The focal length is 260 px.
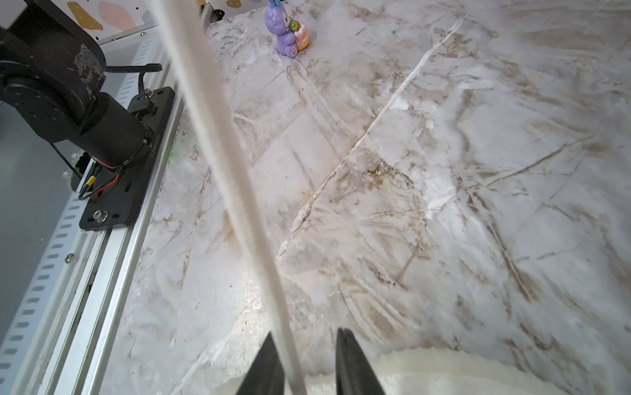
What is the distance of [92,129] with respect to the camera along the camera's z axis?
0.26m

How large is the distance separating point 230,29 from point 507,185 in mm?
436

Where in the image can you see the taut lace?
(226, 127)

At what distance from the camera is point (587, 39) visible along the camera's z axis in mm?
248

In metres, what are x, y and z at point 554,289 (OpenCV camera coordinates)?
(0.155, 0.056, 0.171)

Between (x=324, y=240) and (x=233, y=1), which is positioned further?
(x=233, y=1)

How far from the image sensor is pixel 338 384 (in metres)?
0.07

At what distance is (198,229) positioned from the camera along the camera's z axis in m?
0.26

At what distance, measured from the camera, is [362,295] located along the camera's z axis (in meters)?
0.20

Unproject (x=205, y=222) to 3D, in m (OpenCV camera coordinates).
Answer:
(-0.112, 0.024, 0.259)

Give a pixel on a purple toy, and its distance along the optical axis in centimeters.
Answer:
(287, 31), 32.4 centimeters

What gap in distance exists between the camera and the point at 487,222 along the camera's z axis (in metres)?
0.20

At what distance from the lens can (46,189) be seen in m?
0.34

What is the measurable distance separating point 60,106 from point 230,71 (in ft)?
0.65

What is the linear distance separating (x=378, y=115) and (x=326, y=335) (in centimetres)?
19.8

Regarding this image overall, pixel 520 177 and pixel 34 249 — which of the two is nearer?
pixel 520 177

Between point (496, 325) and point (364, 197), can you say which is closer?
point (496, 325)

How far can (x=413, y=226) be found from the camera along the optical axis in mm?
209

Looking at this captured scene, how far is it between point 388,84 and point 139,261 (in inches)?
12.34
